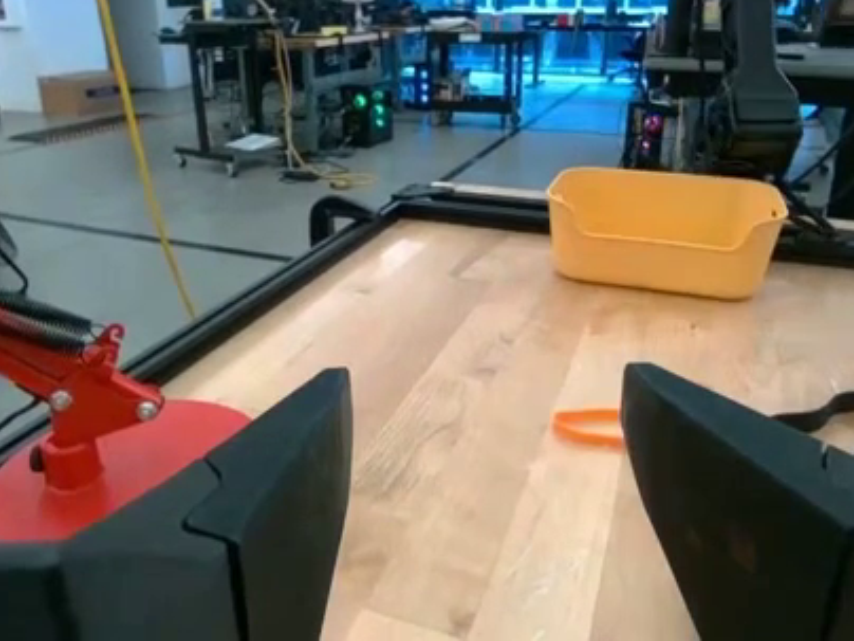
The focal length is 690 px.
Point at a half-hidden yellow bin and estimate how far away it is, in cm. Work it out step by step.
Position in the image: (694, 248)
Edges: (551, 219), (774, 244)
Size in the image = sqrt((774 - 551)^2 + (244 - 219)^2) = 224 px
Real size ≈ 18.4 cm
Depth = focal length * real size / size in the image = 690 * 18.4 / 224 = 56.7 cm
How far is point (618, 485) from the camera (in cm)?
36.5
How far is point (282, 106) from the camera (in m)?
4.879
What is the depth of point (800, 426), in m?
0.413
